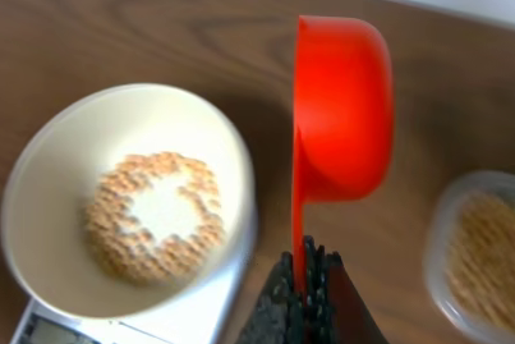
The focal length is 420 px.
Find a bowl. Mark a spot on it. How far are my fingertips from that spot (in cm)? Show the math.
Where the fingertips would meet: pixel (294, 298), depth ≈ 9.5 cm
Bowl: pixel (136, 118), depth ≈ 32.9 cm
Forward = object depth - fingertip depth = 32.9 - 9.5 = 23.4 cm
Right of the fingertips ≈ -12.6 cm
Down from the fingertips ≈ -5.7 cm
Straight-line distance = sqrt(forward^2 + right^2 + down^2) = sqrt(23.4^2 + (-12.6)^2 + (-5.7)^2) = 27.2 cm
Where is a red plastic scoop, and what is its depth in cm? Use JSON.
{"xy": [357, 134], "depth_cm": 10.0}
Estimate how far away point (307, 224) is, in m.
0.370
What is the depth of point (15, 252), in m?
0.270
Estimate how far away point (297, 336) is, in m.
0.068
